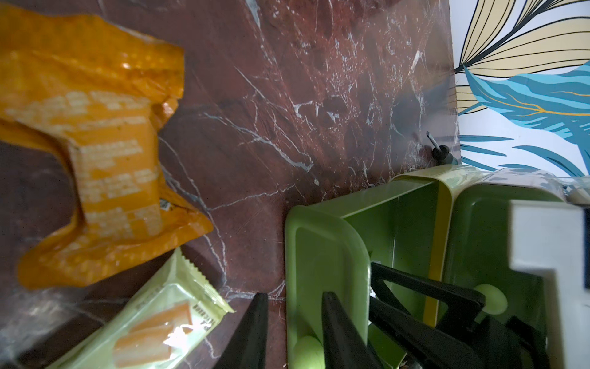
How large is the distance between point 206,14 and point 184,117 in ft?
0.171

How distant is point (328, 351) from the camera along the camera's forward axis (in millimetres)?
76

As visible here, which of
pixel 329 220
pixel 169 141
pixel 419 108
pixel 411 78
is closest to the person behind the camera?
pixel 169 141

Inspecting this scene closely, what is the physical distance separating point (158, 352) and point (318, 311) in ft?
0.293

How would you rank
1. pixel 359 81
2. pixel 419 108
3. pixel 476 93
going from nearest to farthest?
pixel 359 81 < pixel 419 108 < pixel 476 93

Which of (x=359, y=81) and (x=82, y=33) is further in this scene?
(x=359, y=81)

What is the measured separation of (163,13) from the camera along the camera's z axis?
0.319 ft

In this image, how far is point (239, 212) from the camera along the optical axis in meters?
0.137

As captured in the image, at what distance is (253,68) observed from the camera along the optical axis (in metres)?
0.130

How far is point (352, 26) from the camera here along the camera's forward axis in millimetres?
188

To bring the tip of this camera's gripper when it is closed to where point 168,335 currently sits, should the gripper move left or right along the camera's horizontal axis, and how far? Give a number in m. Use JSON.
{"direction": "left", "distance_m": 0.061}

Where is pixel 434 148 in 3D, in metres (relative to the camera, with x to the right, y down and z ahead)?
(0.261, -0.061, 0.383)

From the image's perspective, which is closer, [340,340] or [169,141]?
[340,340]

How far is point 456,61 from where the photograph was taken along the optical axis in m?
0.411

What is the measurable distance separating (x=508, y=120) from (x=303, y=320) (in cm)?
59.2

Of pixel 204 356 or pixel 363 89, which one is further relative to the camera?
pixel 363 89

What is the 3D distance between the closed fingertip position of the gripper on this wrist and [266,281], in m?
0.071

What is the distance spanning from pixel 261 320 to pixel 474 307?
15.4cm

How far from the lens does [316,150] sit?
0.583ft

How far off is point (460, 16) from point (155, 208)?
0.524 metres

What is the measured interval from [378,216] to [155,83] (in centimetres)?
24.7

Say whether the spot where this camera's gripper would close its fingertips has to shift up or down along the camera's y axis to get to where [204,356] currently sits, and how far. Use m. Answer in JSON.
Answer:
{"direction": "down", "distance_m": 0.054}

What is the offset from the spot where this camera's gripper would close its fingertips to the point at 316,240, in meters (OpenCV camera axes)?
(0.014, -0.016, 0.036)

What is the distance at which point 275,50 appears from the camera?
0.139m

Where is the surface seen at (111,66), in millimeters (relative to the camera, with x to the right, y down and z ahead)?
(-67, -40, 75)

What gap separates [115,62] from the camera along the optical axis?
7.6 cm

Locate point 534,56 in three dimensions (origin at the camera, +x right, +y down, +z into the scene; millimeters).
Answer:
(412, -204, 353)
